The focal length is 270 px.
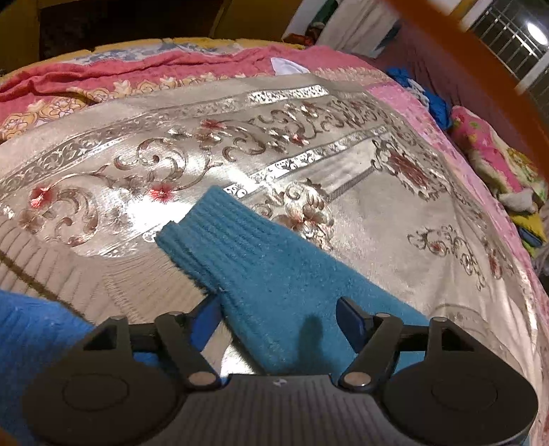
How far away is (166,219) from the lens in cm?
17.6

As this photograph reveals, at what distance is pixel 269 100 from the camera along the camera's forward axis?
1.083 ft

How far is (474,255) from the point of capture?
350 millimetres

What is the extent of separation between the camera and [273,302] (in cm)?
16.2

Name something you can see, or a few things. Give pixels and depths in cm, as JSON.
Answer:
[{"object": "ribbed sleeve cuff", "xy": [213, 233], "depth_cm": 17.8}]

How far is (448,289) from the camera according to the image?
0.857ft

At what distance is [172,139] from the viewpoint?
21.8 cm

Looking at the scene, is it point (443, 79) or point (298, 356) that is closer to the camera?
point (298, 356)

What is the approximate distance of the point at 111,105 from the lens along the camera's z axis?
0.702ft

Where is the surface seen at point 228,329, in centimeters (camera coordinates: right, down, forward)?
(-2.8, 6.3, 14.8)

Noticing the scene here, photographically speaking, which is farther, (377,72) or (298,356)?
(377,72)

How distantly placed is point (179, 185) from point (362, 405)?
18.9 cm

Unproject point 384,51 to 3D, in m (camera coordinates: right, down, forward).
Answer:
(0.778, -1.256, 1.505)

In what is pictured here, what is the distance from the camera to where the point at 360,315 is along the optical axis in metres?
0.106

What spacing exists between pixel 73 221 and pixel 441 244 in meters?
0.386

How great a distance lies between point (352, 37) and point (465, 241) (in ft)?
5.685

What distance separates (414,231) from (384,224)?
56 mm

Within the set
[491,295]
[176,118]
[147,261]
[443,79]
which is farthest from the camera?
[443,79]
